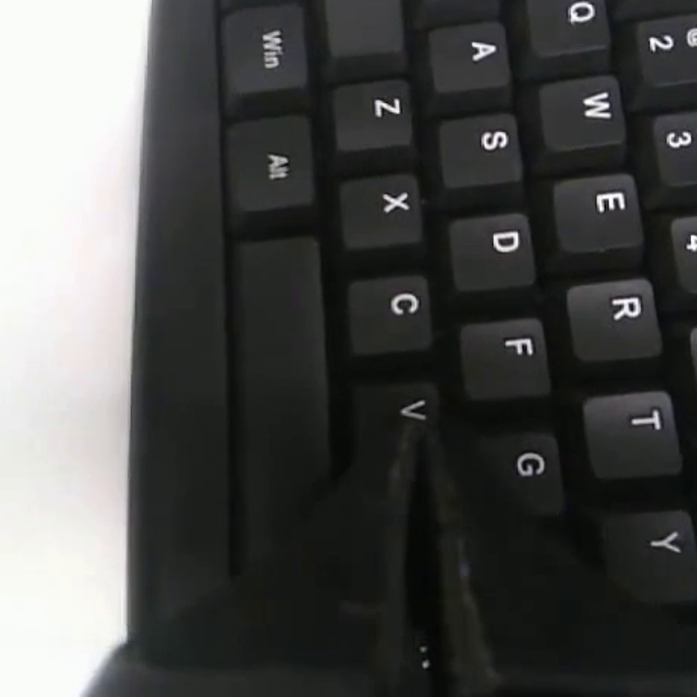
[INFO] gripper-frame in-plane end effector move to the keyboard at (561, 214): right: 2.5 centimeters, up: 4.2 centimeters
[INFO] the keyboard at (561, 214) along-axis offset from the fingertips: 2.8 centimeters
